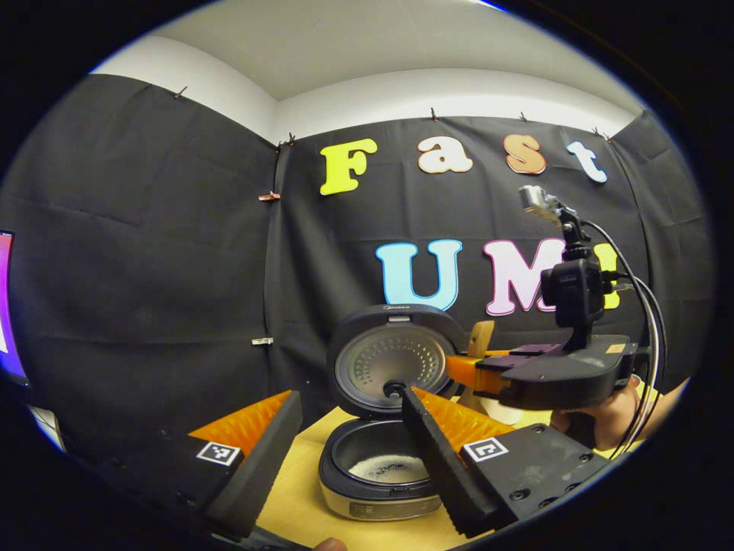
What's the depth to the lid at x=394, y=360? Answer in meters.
approx. 0.413 m
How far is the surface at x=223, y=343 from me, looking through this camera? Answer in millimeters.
approx. 795 mm
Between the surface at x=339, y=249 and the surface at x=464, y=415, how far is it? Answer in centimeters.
approx. 94.6 cm
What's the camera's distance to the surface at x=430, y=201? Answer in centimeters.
approx. 92.9 cm
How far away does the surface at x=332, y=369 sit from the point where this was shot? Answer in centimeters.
approx. 40.3 cm
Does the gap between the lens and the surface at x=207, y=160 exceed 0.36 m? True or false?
true
